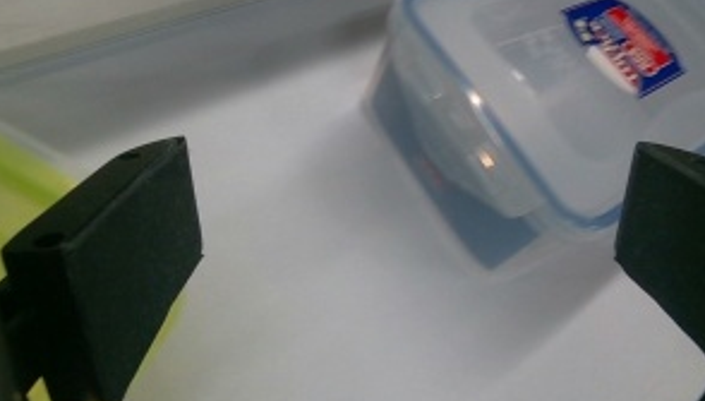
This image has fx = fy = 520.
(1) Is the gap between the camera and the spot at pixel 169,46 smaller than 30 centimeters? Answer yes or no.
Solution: yes
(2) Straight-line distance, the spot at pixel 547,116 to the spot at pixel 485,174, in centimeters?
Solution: About 3.5 centimeters apart.
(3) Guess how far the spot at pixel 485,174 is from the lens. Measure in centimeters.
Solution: Estimated at 18.3 centimeters.
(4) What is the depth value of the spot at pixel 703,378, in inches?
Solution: The spot at pixel 703,378 sits about 9.5 inches away.
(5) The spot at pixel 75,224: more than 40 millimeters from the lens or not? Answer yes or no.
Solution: yes
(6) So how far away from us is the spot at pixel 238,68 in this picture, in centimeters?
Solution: That's 24.8 centimeters.
